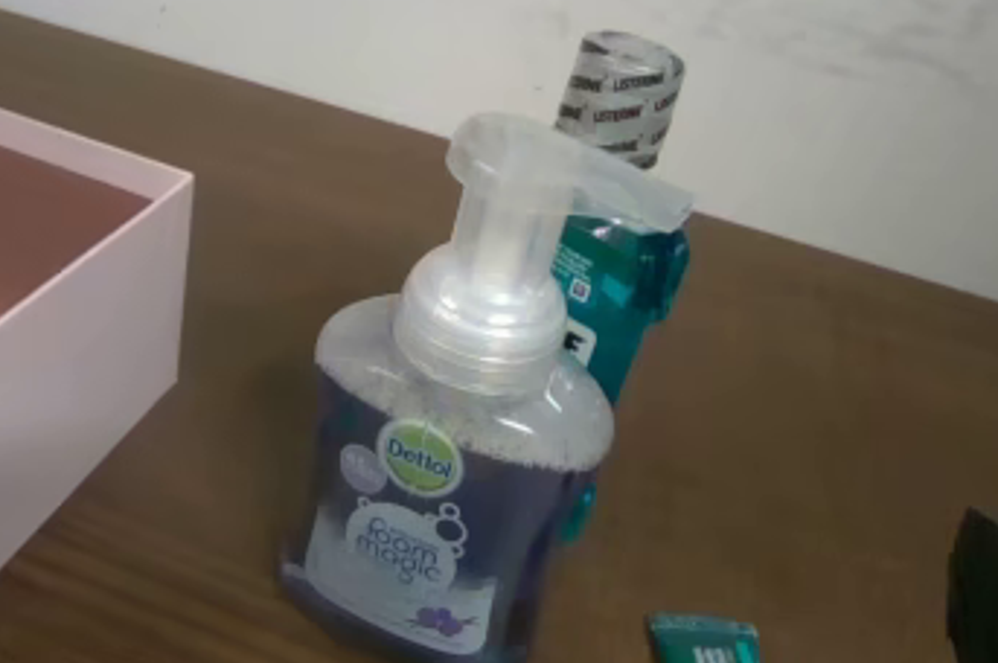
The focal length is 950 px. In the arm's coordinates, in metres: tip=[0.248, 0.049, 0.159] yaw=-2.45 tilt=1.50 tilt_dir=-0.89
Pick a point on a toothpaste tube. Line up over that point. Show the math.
Toothpaste tube: at (702, 647)
Going straight down, the gripper lands: below the image
Gap right in the image: about 0.122 m
Gap up in the image: about 0.134 m
Image right, in the arm's axes = (cos(yaw), sin(yaw)) = (cos(-2.45), sin(-2.45)) = (-0.770, -0.638)
Image up, in the arm's axes = (-sin(yaw), cos(yaw)) = (0.638, -0.770)
Move = gap right * image right + gap up * image up = 0.122 * (-0.770, -0.638) + 0.134 * (0.638, -0.770) = (-0.008, -0.181) m
Target = tip + move = (0.248, 0.049) + (-0.008, -0.181) = (0.240, -0.132) m
Length of the move = sqrt((-0.008)^2 + (-0.181)^2) = 0.181 m
Lined up already (within 0.02 m)? 0.181 >= 0.02, so no
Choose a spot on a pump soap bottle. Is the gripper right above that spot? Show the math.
Pump soap bottle: at (469, 423)
Going straight down, the gripper lands: below the image
Gap right in the image: about 0.026 m
Gap up in the image: about 0.119 m
Image right, in the arm's axes = (cos(yaw), sin(yaw)) = (cos(-2.45), sin(-2.45)) = (-0.770, -0.638)
Image up, in the arm's axes = (-sin(yaw), cos(yaw)) = (0.638, -0.770)
Move = gap right * image right + gap up * image up = 0.026 * (-0.770, -0.638) + 0.119 * (0.638, -0.770) = (0.056, -0.108) m
Target = tip + move = (0.248, 0.049) + (0.056, -0.108) = (0.304, -0.059) m
Length of the move = sqrt(0.056^2 + (-0.108)^2) = 0.122 m
Lined up (within 0.02 m)? 0.122 >= 0.02, so no
